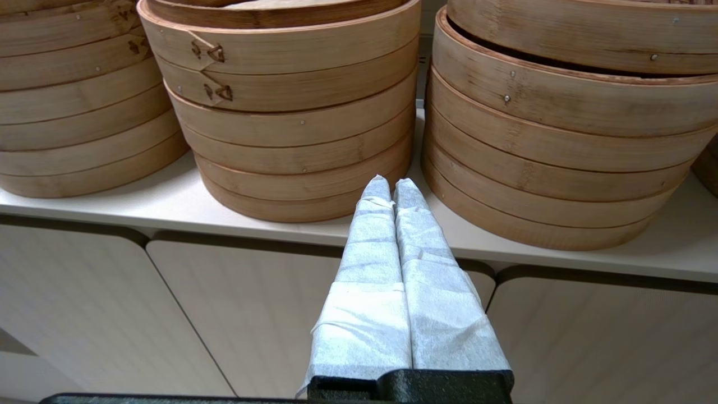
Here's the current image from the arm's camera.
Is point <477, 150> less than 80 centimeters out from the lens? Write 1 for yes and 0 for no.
1
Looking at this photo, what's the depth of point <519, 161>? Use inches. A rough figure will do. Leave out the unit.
13
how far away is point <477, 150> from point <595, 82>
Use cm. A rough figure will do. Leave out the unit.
11
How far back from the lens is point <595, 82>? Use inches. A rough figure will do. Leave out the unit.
10
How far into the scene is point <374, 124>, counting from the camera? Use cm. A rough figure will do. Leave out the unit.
35
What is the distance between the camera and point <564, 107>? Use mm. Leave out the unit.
275
